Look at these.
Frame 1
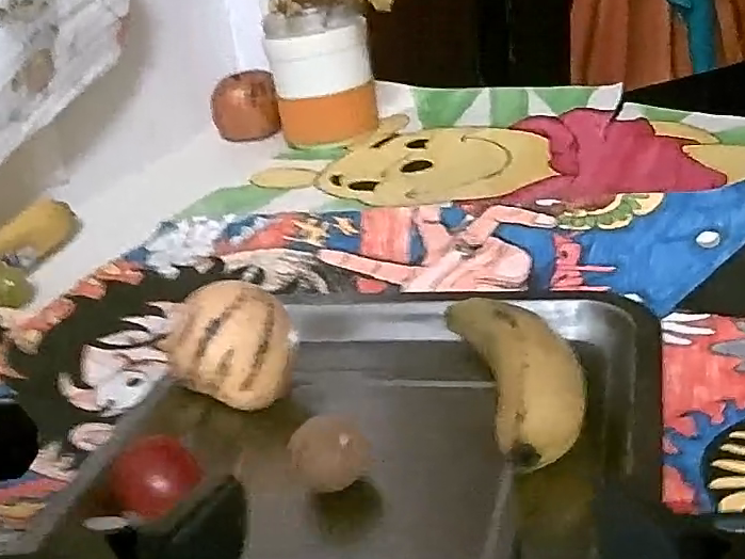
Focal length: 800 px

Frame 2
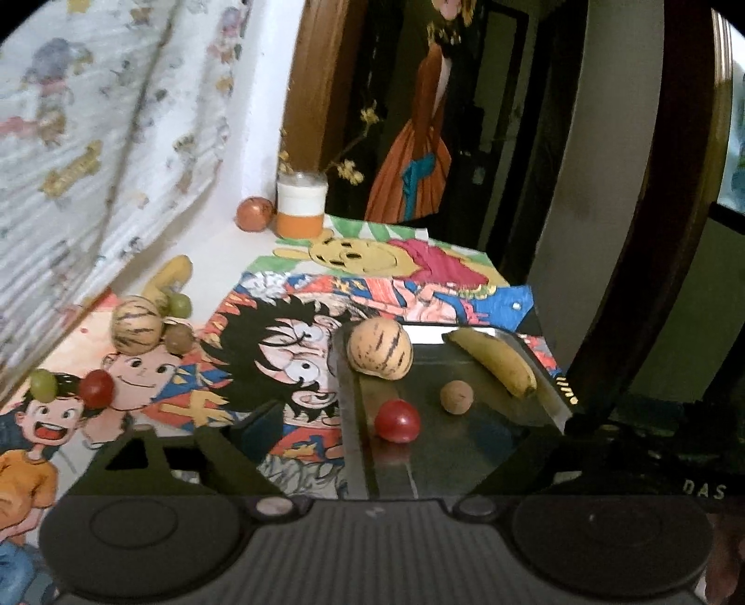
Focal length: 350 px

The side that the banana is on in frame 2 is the left.
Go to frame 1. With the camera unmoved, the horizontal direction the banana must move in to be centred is left.
